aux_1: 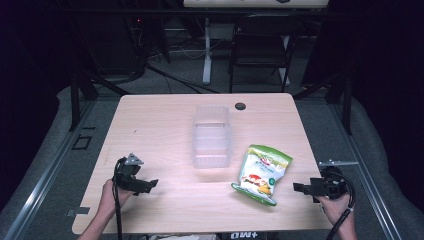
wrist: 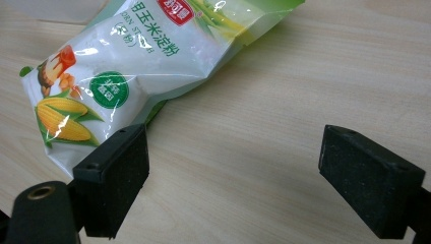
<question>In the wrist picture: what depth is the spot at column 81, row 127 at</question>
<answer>5.7 inches</answer>
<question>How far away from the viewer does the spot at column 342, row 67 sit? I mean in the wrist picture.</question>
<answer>5.9 inches</answer>
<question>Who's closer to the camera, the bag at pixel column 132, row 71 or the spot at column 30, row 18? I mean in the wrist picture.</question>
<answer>The bag at pixel column 132, row 71</answer>
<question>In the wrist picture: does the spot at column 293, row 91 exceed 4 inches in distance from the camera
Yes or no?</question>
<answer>Yes</answer>
